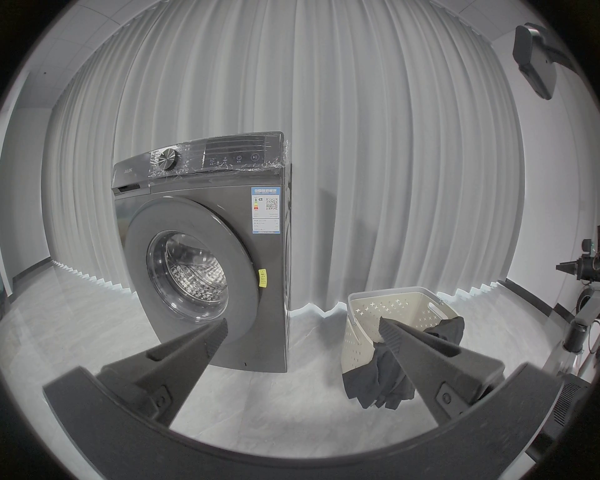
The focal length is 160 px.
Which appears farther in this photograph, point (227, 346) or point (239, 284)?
point (227, 346)

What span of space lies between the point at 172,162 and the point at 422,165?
44.71 inches

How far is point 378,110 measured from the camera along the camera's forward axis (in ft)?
2.08

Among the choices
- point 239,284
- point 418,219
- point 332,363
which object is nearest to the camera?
point 239,284

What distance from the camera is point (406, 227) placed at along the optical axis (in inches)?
31.44

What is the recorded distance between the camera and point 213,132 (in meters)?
0.70

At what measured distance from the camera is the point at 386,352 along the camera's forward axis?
0.33 meters

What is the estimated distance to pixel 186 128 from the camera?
0.67 meters

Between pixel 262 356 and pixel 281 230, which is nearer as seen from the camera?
pixel 281 230

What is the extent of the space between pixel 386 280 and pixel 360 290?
172 millimetres

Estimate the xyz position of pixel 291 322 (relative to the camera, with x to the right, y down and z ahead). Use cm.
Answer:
(-4.8, 48.4, 88.1)

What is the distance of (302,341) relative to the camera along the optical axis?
0.75 m

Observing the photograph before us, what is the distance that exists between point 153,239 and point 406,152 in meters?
1.16

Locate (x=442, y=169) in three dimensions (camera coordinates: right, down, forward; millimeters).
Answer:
(828, -405, 704)

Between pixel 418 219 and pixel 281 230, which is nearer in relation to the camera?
pixel 281 230

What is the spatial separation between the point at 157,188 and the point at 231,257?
0.952ft

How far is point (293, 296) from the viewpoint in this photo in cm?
92.4

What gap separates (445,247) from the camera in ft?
2.79

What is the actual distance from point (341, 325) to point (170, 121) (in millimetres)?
1593

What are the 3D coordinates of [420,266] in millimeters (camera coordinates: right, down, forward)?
(770, 172, 881)

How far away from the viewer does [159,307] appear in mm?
452

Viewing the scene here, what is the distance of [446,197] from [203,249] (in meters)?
1.31

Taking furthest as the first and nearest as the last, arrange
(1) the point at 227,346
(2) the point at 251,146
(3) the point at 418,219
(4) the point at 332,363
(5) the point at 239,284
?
1. (3) the point at 418,219
2. (4) the point at 332,363
3. (1) the point at 227,346
4. (5) the point at 239,284
5. (2) the point at 251,146
